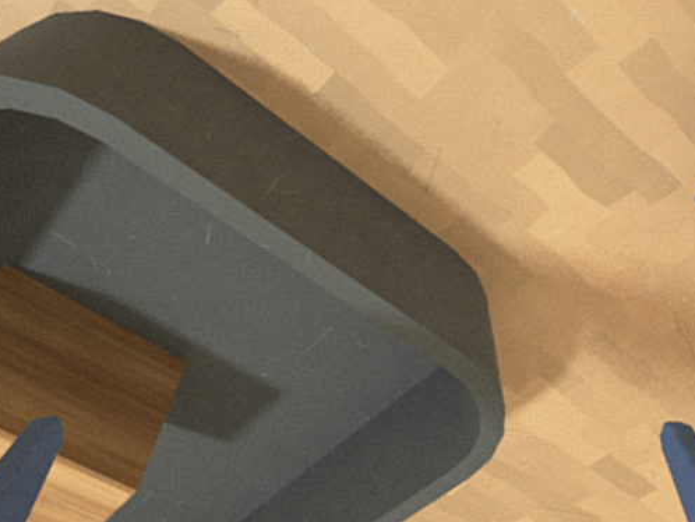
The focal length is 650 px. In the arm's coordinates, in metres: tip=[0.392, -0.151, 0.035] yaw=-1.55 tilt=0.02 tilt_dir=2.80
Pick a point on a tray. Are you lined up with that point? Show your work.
Tray: pixel (258, 342)
Where the gripper would land: (378, 173)
Gap right in the image ≈ -0.041 m
Gap up in the image ≈ -0.063 m
Image right, in the arm's axes = (cos(yaw), sin(yaw)) = (cos(-1.55), sin(-1.55)) = (0.021, -1.000)
Image up, in the arm's axes = (-sin(yaw), cos(yaw)) = (1.000, 0.021)
Move = gap right × image right + gap up × image up = -0.041 × (0.021, -1.000) + (-0.063) × (1.000, 0.021) = (-0.064, 0.040) m
Goal = tip + move = (0.392, -0.151) + (-0.064, 0.040) = (0.328, -0.111) m
Length of the move = √((-0.064)² + 0.040²) = 0.075 m
Lined up (within 0.02 m)? 0.075 ≥ 0.02, so no
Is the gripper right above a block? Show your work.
Block: pixel (64, 376)
Where the gripper would land: (378, 173)
Gap right in the image ≈ -0.091 m
Gap up in the image ≈ -0.051 m
Image right, in the arm's axes = (cos(yaw), sin(yaw)) = (cos(-1.55), sin(-1.55)) = (0.021, -1.000)
Image up, in the arm's axes = (-sin(yaw), cos(yaw)) = (1.000, 0.021)
Move = gap right × image right + gap up × image up = -0.091 × (0.021, -1.000) + (-0.051) × (1.000, 0.021) = (-0.053, 0.090) m
Goal = tip + move = (0.392, -0.151) + (-0.053, 0.090) = (0.339, -0.061) m
Length of the move = √((-0.053)² + 0.090²) = 0.104 m
Lined up (within 0.02 m)? 0.104 ≥ 0.02, so no
